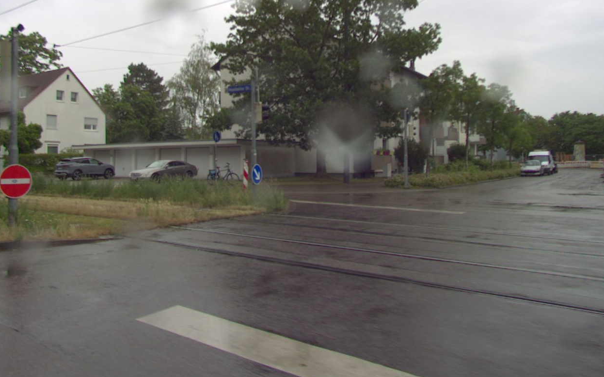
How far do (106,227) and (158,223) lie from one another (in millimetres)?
1277

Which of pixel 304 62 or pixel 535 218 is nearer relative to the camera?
pixel 535 218

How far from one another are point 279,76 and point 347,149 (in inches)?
224

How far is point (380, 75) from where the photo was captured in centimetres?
3045

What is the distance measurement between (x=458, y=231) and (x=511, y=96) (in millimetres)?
36687

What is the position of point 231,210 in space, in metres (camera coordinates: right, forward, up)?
(-2.02, 13.80, -0.59)

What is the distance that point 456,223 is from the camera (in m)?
10.9

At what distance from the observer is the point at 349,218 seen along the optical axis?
1157 centimetres

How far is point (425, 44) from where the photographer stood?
24085 millimetres

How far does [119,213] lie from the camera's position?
513 inches

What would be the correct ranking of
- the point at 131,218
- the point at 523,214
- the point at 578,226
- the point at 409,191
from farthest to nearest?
the point at 409,191 > the point at 523,214 > the point at 131,218 > the point at 578,226

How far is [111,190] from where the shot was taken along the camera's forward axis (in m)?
17.6

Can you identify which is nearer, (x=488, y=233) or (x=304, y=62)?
(x=488, y=233)

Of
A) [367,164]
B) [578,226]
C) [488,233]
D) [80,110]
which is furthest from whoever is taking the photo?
[80,110]

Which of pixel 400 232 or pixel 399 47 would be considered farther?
pixel 399 47

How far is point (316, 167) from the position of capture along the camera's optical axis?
30.1 meters

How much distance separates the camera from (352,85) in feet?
89.1

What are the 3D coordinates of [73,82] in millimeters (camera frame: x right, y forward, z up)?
(-24178, 48907, 10935)

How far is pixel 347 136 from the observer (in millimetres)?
27351

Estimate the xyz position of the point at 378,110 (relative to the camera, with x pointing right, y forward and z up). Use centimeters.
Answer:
(444, 2833, 443)

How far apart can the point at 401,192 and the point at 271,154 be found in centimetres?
1270

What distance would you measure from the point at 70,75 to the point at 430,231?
4877 cm

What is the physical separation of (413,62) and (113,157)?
24.1 m
